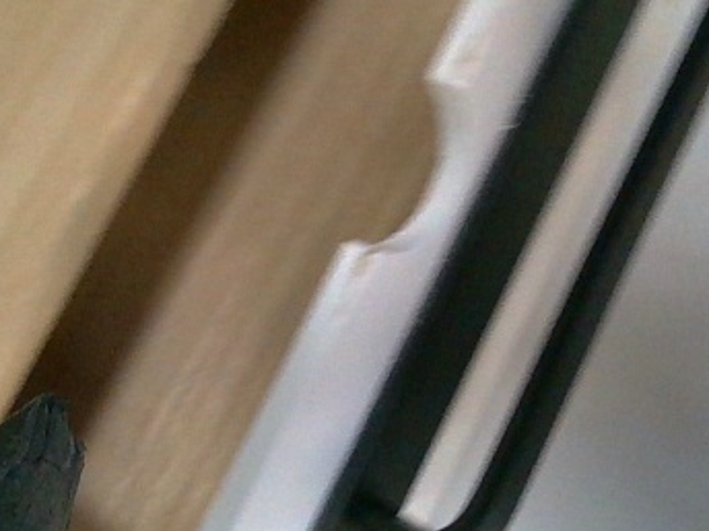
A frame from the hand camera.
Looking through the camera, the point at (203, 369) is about 30 cm away.
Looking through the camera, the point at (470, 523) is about 17 cm away.
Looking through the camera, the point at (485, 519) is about 17 cm away.
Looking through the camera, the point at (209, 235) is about 32 cm away.
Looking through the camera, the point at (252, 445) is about 18 cm away.
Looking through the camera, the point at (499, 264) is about 19 cm away.
